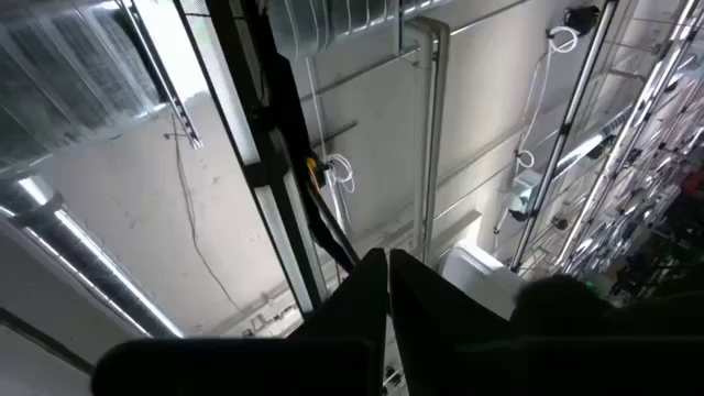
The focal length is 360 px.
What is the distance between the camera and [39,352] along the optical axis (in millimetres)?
1616

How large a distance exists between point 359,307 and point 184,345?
0.124ft

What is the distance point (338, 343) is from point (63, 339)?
2.339 m

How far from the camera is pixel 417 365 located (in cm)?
7.5

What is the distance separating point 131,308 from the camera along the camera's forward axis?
1.646 m

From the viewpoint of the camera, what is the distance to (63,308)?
1658 mm

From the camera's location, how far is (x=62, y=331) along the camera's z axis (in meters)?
1.718

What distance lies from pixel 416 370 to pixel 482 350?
34 mm

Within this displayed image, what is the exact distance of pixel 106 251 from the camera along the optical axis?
4.878 feet

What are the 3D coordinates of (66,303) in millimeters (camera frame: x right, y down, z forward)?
(-1355, 480, 1652)

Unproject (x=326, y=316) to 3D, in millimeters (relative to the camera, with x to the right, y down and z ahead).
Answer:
(-5, 21, 64)

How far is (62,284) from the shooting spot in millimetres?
1587

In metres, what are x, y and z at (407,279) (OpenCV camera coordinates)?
(0.012, 0.019, 0.084)

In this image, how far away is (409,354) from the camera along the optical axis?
0.083m

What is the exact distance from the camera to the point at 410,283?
82 millimetres
